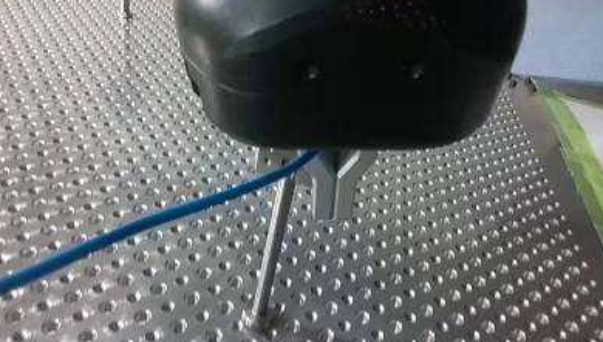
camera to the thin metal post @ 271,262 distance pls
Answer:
About 23.9 centimetres from the camera.
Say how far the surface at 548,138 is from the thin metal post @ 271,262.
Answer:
That's roughly 44.7 centimetres.
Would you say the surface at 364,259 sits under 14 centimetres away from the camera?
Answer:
Nope
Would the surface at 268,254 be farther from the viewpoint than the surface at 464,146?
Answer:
Nope
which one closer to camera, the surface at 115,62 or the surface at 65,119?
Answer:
Should be the surface at 65,119.
